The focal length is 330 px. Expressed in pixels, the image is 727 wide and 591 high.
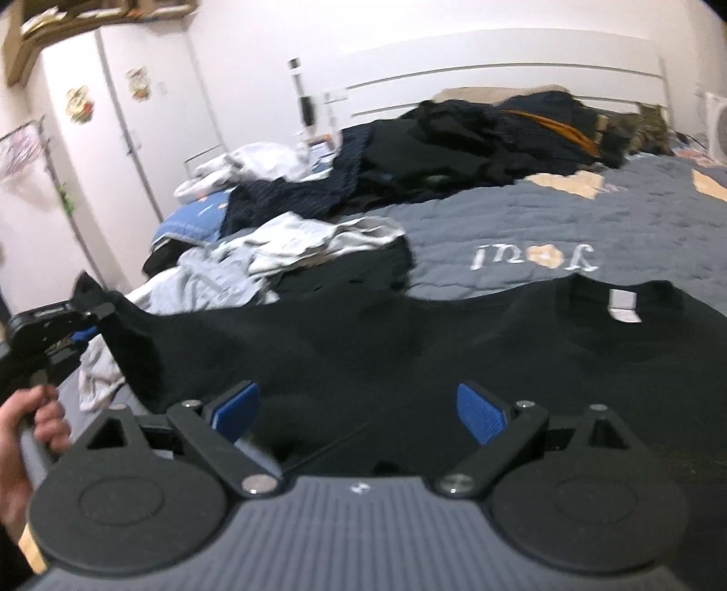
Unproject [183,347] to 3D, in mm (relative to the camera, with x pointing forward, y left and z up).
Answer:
(401, 229, -55)

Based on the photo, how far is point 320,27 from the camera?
56.61 inches

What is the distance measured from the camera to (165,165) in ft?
5.829

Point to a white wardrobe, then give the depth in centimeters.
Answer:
[104, 137], 134.8 centimeters

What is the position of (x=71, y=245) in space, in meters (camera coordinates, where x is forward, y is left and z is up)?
(1.560, 1.838, 0.379)

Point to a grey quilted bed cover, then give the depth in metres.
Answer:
(568,218), 0.523 metres

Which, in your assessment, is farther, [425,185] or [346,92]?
[346,92]

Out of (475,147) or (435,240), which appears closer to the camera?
(435,240)

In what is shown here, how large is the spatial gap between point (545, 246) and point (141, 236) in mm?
2052

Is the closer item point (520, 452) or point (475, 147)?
point (520, 452)

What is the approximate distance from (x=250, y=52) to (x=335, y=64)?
25.21 inches

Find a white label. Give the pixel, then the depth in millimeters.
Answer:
(625,305), 318 millimeters

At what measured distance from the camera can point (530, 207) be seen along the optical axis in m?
0.591

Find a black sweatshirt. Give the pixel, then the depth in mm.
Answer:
(409, 337), 362 mm

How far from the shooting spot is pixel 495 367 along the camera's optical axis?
0.307 metres

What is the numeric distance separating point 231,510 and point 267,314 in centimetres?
37.5

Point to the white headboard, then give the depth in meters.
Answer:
[500, 68], 1.213 meters

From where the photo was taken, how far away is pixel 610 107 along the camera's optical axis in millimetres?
1056

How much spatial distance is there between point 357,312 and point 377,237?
8.87 inches

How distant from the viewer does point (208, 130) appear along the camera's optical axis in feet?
6.722

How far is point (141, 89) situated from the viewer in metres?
1.479

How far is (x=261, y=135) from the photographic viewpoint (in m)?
2.041
